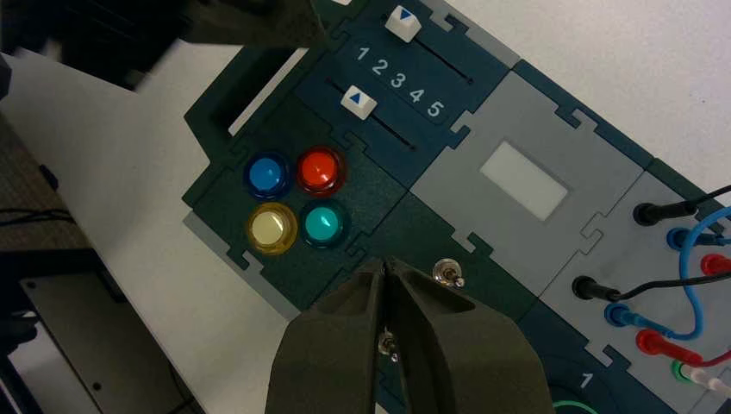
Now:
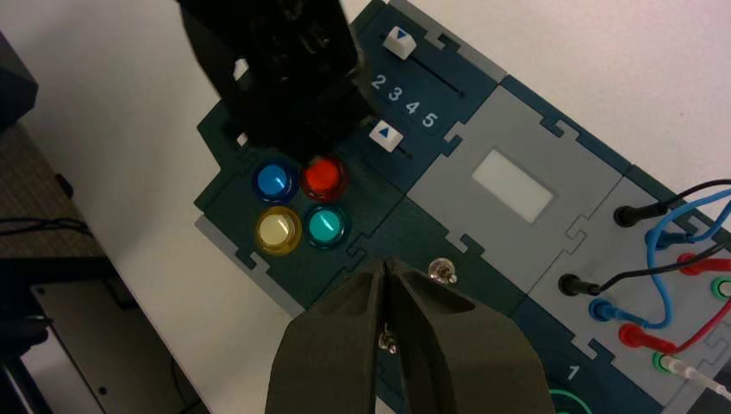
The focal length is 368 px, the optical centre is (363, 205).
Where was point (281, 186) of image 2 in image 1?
[275, 181]
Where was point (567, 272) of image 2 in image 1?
[582, 274]
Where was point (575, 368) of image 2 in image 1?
[588, 376]
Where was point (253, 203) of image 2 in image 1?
[245, 198]
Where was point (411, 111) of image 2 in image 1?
[415, 99]
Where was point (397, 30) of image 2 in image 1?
[401, 10]
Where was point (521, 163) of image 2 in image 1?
[533, 156]
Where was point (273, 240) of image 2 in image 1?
[267, 238]
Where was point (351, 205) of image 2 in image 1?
[350, 202]
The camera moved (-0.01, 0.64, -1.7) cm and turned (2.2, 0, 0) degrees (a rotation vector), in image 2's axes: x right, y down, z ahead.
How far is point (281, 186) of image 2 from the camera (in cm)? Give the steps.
Same point in image 1: (275, 181)
Lens distortion: small
Corrected for the turn = (275, 181) rotated by (-2.2, 0, 0) degrees = (275, 195)
Parallax in y = 195 − 186 = 9 px, too small to triangulate
Depth ≈ 24.3 cm
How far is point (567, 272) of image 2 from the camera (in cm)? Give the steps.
Same point in image 1: (582, 274)
Lens distortion: small
Corrected for the turn = (582, 274) rotated by (-2.2, 0, 0) degrees = (584, 289)
Parallax in x = 584 − 567 = 17 px
Pixels from centre = 584 − 363 = 221 px
Depth = (focal length × move right − pixels from centre × move ahead) / parallax = (368 × (-0.01) − 221 × (-1.7)) / 17 = (-3.68 − (-375.7)) / 17 = 372.02 / 17 = 21.9 cm
